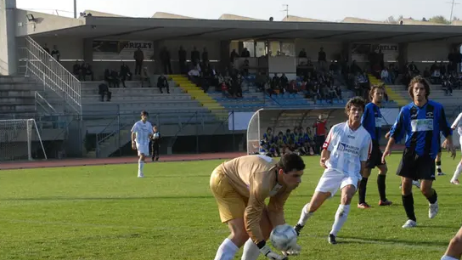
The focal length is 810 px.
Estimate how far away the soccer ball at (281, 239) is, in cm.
691.0
